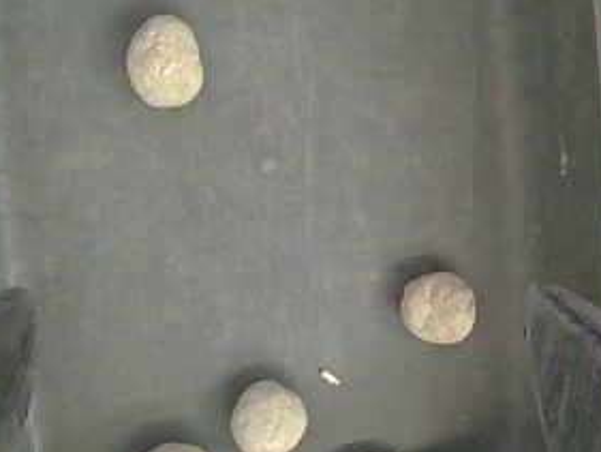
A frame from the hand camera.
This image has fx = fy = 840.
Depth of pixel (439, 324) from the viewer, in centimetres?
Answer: Somewhere near 35.4cm.
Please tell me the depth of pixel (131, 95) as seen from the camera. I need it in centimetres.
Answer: 34.6cm or so.
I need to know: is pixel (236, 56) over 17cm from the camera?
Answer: Yes
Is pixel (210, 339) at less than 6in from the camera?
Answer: No
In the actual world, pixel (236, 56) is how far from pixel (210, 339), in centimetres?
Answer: Close to 12.0cm.
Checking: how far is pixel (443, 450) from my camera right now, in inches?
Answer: The depth is 14.7in.
